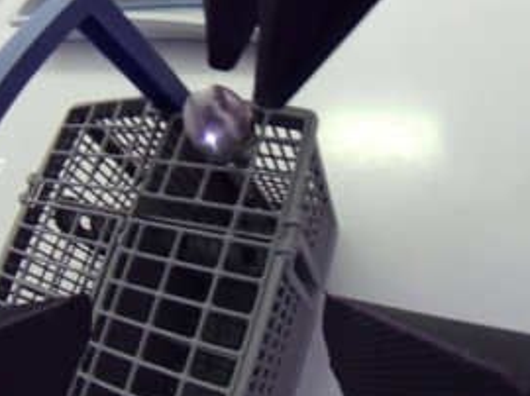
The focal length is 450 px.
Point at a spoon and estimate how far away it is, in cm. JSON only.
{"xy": [216, 120], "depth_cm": 18.4}
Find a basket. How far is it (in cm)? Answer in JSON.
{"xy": [175, 322], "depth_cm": 18.0}
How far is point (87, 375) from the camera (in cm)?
16.9
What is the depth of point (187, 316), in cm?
18.2
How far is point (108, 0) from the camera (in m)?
0.155
